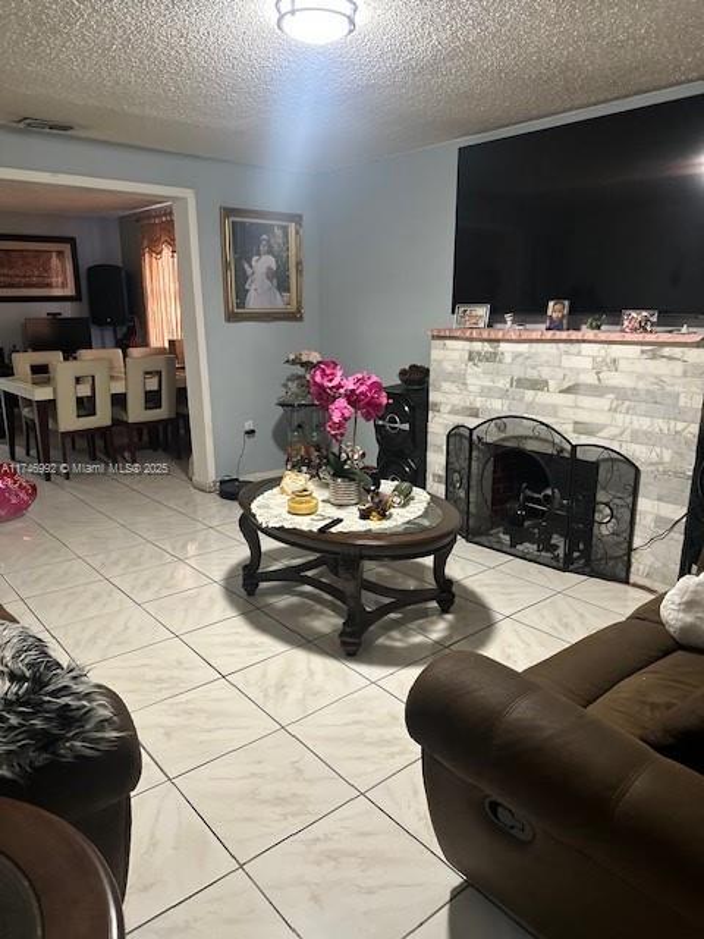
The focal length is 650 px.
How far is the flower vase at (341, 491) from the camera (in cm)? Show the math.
Opposite edges: (328, 491), (359, 491)
Physical span ≈ 13.4 cm
Apparent span = 359 − 328 = 31 px
Depth = focal length × physical span / apparent span = 650 × 13.4 / 31 = 281.0 cm
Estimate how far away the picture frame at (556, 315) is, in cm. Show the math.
Opposite edges: (557, 299), (557, 331)
Physical span ≈ 16.7 cm
Apparent span = 331 − 299 = 32 px
Depth = focal length × physical span / apparent span = 650 × 16.7 / 32 = 339.2 cm
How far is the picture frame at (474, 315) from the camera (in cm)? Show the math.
Opposite edges: (454, 316), (489, 316)
Physical span ≈ 21.0 cm
Apparent span = 489 − 454 = 35 px
Depth = focal length × physical span / apparent span = 650 × 21.0 / 35 = 390.0 cm
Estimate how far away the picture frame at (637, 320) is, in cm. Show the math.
Opposite edges: (621, 321), (657, 322)
Physical span ≈ 17.0 cm
Apparent span = √((657 − 621)² + (322 − 321)²) = 36 px
Depth = focal length × physical span / apparent span = 650 × 17.0 / 36 = 306.9 cm
